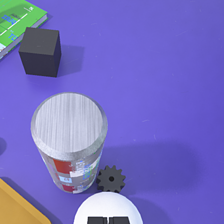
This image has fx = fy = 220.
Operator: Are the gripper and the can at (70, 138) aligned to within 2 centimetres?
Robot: no
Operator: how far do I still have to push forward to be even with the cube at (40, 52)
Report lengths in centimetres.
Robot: Roughly 20.6 centimetres.
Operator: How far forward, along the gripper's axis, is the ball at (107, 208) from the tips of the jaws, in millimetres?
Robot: 50 millimetres forward.
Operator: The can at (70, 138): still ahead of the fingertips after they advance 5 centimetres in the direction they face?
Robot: no
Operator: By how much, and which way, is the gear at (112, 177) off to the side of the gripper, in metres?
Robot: It's 0.014 metres right.
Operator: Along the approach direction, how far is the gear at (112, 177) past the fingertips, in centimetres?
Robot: Roughly 10.7 centimetres ahead of the tips.
